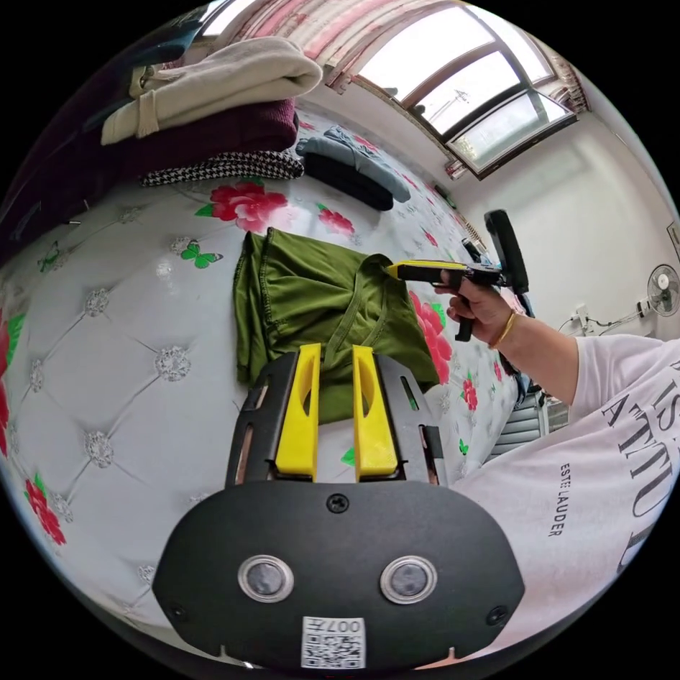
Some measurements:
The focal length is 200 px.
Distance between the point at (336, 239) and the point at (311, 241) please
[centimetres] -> around 7 centimetres
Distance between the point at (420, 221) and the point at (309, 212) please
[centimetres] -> around 56 centimetres
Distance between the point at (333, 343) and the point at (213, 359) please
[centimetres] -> around 13 centimetres
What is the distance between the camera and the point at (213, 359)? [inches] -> around 7 inches
